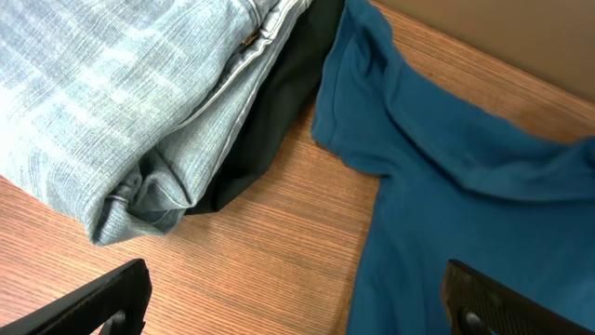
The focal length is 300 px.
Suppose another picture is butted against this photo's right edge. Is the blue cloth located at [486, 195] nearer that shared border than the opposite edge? yes
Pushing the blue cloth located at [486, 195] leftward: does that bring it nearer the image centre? yes
